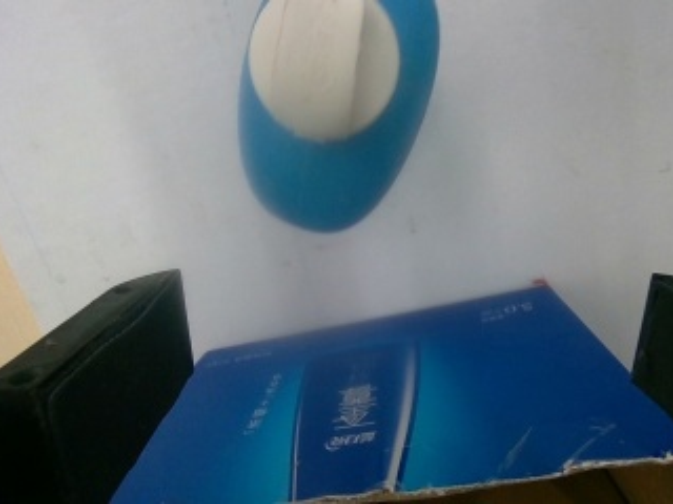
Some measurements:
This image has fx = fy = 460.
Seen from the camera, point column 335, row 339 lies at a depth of 299mm.
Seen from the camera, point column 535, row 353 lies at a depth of 223mm.
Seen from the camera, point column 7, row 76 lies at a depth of 297mm.
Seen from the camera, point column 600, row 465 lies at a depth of 151mm.
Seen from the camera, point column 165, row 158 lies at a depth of 301mm.
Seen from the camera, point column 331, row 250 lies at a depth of 307mm.
